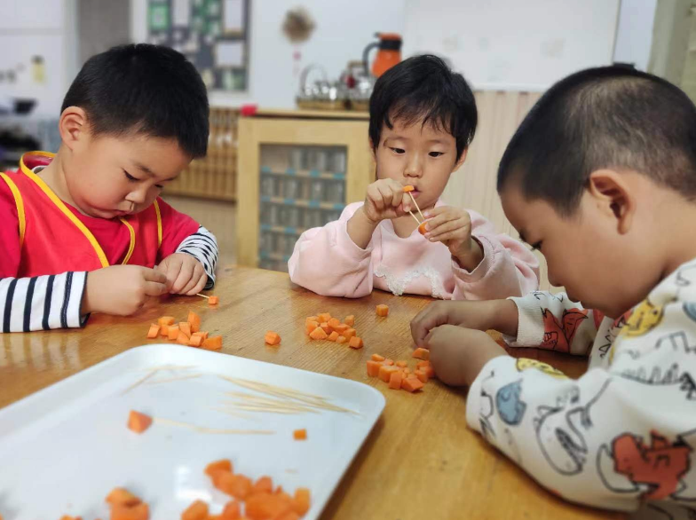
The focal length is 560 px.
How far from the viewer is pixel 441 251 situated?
1.30 meters

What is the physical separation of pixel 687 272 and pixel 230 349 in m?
0.58

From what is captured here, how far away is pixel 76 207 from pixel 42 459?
0.68 m

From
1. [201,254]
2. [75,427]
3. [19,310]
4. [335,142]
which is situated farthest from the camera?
[335,142]

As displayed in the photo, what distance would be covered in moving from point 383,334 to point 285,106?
5.08 m

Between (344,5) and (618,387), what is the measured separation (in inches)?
208

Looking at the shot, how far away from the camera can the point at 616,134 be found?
2.05 feet

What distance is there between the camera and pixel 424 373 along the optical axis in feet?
2.46

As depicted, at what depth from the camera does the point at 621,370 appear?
524 mm

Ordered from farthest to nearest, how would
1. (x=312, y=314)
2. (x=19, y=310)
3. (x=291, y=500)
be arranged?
(x=312, y=314)
(x=19, y=310)
(x=291, y=500)

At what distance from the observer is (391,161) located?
1213 mm

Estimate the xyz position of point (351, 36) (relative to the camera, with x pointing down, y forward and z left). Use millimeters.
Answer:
(-2075, 5157, -28)

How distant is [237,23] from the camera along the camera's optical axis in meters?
5.67

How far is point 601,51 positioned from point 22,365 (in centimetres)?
231

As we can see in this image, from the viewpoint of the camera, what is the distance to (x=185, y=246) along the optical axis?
48.6 inches

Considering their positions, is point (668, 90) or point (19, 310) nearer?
point (668, 90)

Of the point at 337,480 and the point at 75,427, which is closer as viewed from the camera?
the point at 337,480

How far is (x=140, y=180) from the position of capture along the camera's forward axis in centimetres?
104

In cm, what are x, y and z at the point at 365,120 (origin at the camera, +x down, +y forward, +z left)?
(-63, 252, -8)

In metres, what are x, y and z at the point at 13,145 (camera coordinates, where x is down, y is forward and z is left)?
(-1.38, 6.54, 4.00)

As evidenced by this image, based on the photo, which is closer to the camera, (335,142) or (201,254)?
(201,254)

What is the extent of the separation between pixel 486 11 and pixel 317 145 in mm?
942

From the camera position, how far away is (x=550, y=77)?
90.8 inches
